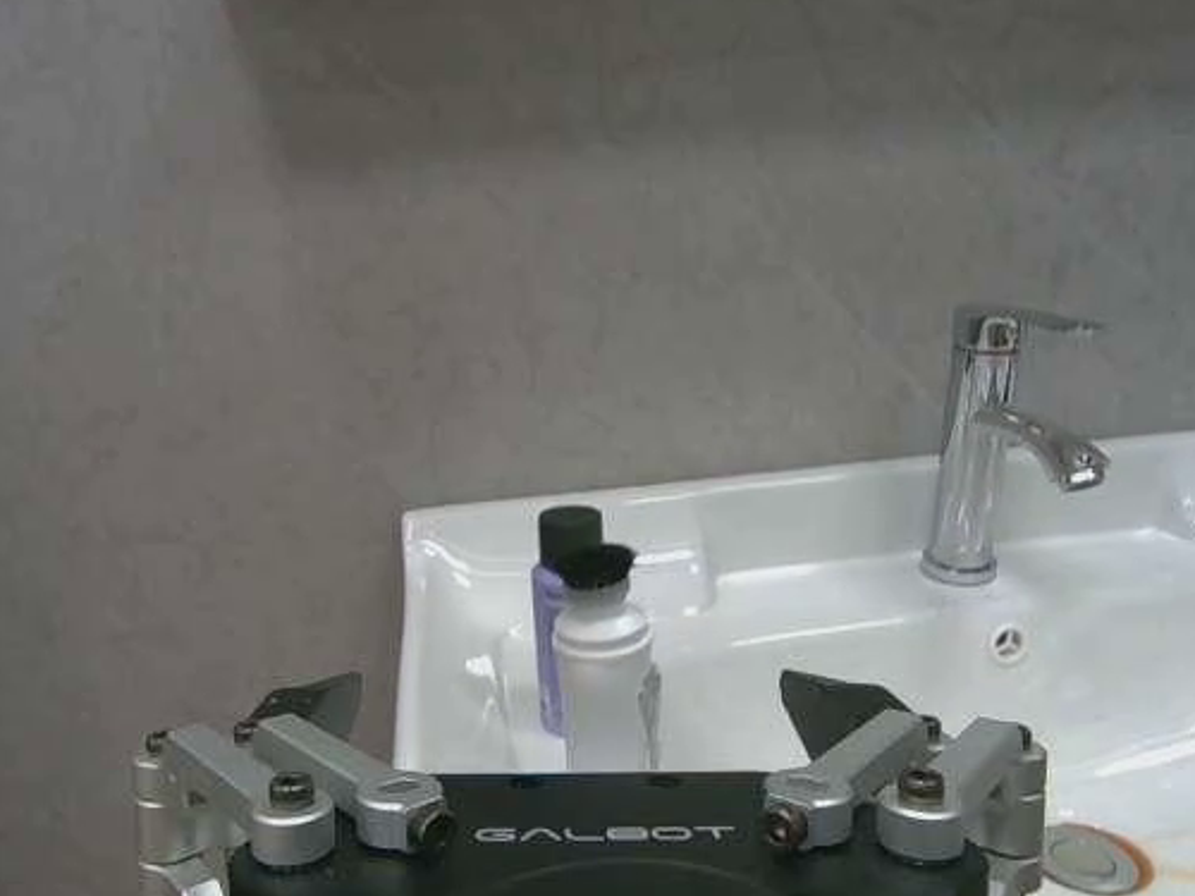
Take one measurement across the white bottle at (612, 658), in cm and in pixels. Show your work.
Real span: about 3.7 cm
Opposite edges: (559, 665), (651, 654)
Span in pixels = sqrt((651 - 559)^2 + (665 - 654)^2) = 93 px
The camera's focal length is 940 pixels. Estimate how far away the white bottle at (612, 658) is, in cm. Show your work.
Depth = focal length * real span / span in pixels = 940 * 3.7 / 93 = 37.4 cm
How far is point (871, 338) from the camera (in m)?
0.69
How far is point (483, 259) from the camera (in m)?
0.65
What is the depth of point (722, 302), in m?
0.68
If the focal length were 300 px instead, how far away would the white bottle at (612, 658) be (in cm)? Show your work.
Depth = focal length * real span / span in pixels = 300 * 3.7 / 93 = 11.9 cm
